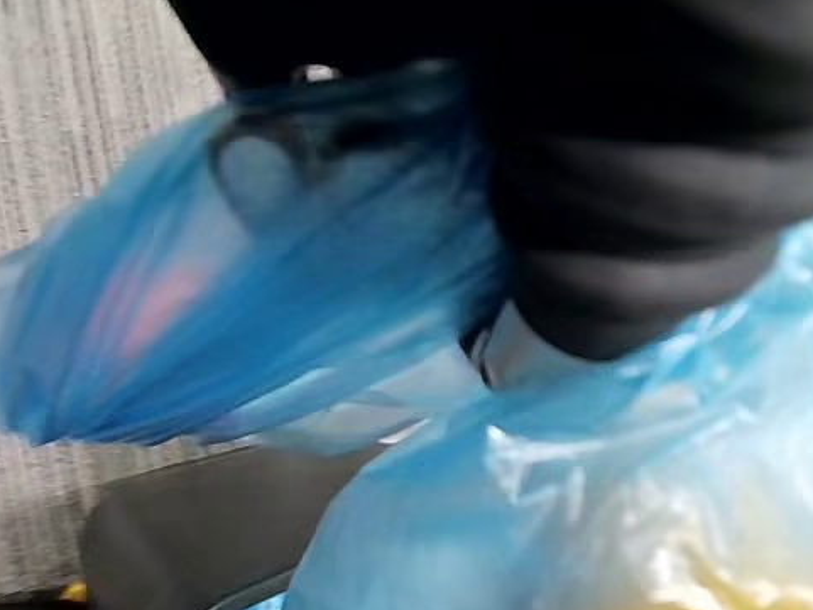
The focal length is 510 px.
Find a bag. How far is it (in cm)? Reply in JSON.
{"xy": [291, 255], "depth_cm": 7.8}
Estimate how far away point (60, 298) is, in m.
0.083
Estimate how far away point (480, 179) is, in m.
0.072
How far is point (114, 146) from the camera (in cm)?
50.1
